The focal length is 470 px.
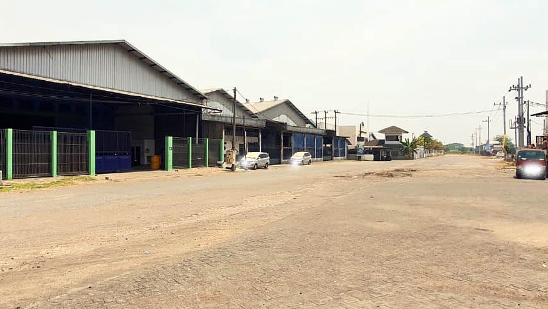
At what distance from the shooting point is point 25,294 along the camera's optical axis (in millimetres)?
4997

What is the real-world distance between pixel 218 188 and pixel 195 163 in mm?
17170

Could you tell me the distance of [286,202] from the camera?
14.1 meters

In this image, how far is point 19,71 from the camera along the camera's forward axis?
954 inches

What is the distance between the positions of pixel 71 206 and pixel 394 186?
1341 cm

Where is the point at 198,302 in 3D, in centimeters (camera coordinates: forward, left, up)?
(477, 79, -152)

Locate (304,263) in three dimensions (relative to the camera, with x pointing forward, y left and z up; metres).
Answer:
(6.40, -0.40, -1.49)

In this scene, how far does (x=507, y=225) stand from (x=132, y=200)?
10376mm

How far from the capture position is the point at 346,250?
722cm

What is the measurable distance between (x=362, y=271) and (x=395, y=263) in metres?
0.70

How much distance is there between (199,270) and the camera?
604 centimetres

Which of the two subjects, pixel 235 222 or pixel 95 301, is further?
pixel 235 222

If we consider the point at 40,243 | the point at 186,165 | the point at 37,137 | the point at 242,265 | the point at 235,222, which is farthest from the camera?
the point at 186,165

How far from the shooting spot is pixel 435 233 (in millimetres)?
8803

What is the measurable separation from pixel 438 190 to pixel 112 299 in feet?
51.5

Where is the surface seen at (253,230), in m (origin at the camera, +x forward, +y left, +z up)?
(8.99, 0.41, -1.47)

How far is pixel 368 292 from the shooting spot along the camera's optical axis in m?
5.14

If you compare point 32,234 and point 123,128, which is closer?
point 32,234

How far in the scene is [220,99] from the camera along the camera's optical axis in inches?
2021

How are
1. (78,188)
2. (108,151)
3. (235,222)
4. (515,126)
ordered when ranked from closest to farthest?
(235,222) < (78,188) < (108,151) < (515,126)

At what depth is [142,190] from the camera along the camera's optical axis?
59.6ft

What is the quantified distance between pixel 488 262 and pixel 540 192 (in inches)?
481

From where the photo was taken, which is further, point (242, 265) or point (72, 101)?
point (72, 101)
